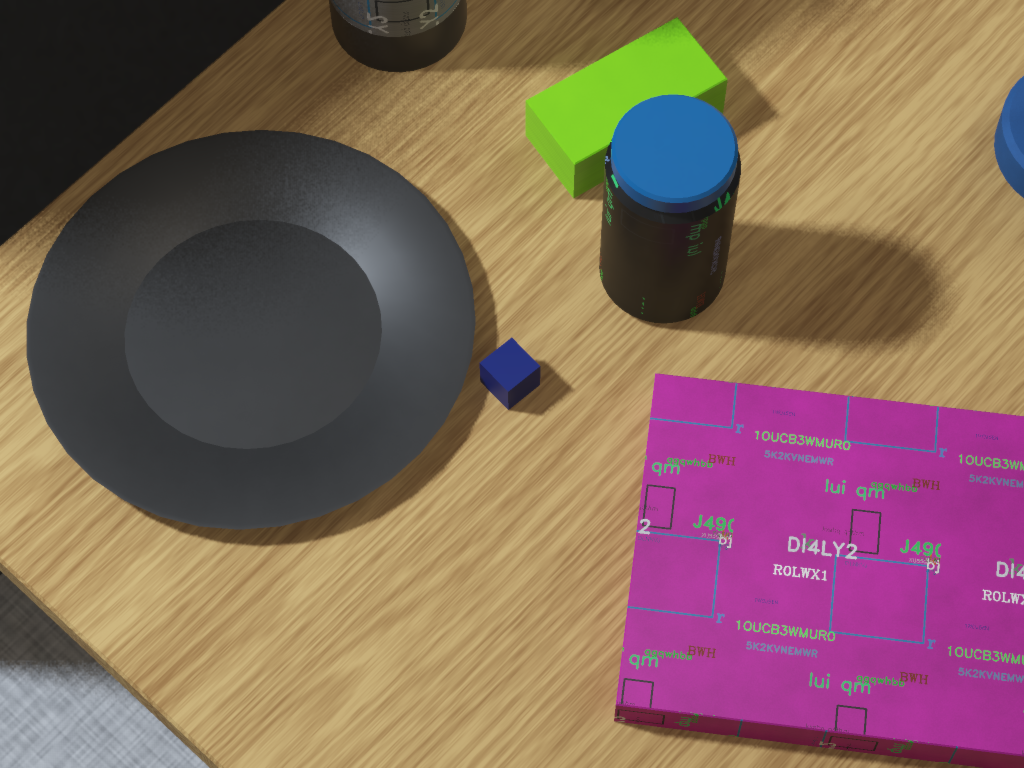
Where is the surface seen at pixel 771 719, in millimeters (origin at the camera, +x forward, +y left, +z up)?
(1321, -142, -184)

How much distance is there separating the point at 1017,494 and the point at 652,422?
0.212 meters

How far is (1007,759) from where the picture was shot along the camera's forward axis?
1.320 meters

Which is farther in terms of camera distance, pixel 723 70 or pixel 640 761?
pixel 723 70

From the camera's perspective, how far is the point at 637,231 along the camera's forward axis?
1.365 m

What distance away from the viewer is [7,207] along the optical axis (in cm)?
187.8

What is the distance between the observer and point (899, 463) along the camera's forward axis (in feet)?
4.551

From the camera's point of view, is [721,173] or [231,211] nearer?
[721,173]

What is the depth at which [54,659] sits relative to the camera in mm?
2259

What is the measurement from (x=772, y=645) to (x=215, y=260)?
16.43 inches

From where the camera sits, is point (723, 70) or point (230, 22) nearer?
point (723, 70)

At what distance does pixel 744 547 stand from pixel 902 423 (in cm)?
12.2

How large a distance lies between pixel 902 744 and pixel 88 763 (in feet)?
3.571

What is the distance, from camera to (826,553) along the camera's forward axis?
1363 millimetres

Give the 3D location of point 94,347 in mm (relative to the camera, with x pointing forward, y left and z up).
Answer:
(1446, 250, 22)

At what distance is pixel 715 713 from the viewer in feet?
4.339

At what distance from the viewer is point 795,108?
1.528 meters
